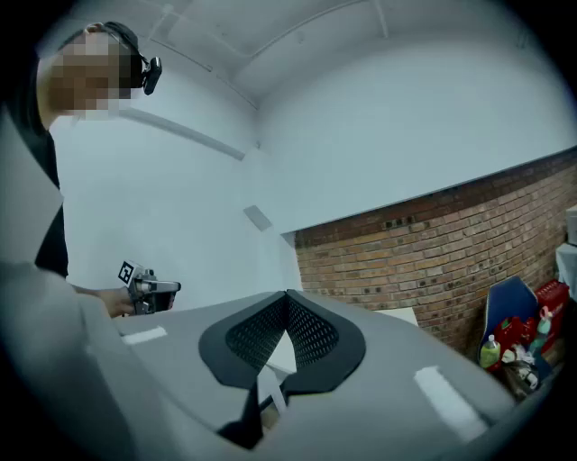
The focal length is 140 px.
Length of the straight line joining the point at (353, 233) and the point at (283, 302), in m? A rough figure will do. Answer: 0.91m
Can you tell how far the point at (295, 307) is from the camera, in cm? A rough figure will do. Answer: 9cm
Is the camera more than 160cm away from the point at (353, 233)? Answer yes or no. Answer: no
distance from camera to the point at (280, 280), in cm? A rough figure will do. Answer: 96cm
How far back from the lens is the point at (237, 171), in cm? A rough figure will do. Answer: 106cm
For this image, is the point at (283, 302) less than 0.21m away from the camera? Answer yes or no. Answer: yes
